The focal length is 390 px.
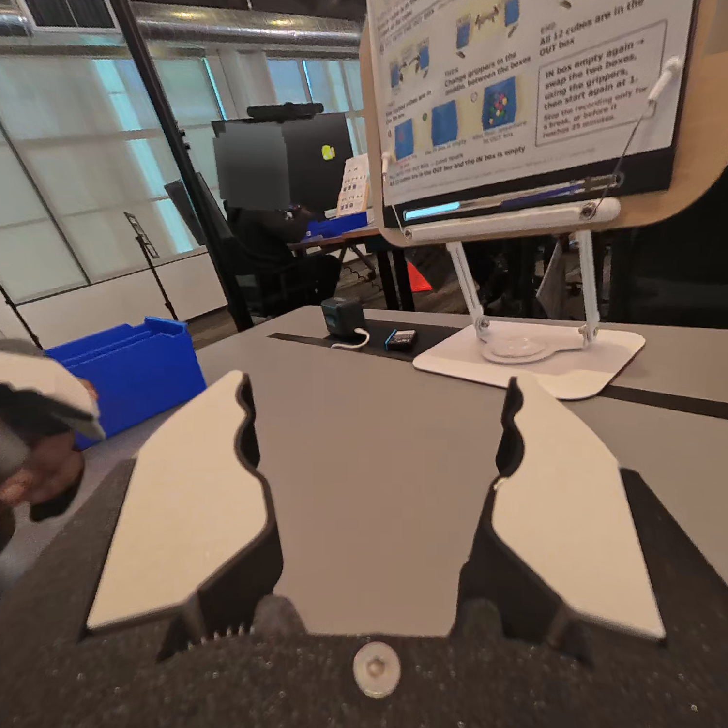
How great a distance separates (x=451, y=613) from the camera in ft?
0.638

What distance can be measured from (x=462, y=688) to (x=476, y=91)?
0.431 metres

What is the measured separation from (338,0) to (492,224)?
21.736 ft

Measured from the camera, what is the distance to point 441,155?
403 mm

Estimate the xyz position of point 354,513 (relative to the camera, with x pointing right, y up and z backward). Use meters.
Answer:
(-0.007, -0.114, -0.282)

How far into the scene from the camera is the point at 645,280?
39.93 inches

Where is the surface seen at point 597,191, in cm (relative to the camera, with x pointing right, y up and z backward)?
(18.3, 13.2, -31.1)

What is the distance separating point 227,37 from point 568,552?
5.837 metres

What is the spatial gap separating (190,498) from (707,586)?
3.64 inches

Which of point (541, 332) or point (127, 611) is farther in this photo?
point (541, 332)

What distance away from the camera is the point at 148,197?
4.906 meters

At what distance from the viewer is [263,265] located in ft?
8.410

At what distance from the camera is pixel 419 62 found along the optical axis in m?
0.399

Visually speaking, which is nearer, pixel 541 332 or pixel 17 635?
pixel 17 635

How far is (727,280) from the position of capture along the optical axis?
89.1cm

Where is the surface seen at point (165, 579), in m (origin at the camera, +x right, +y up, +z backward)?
(-0.032, -0.035, -0.061)

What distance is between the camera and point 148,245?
9.950 feet

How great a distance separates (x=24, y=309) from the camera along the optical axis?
4133mm

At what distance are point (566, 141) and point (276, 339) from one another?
57.2 cm

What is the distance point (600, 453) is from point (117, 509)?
0.338ft
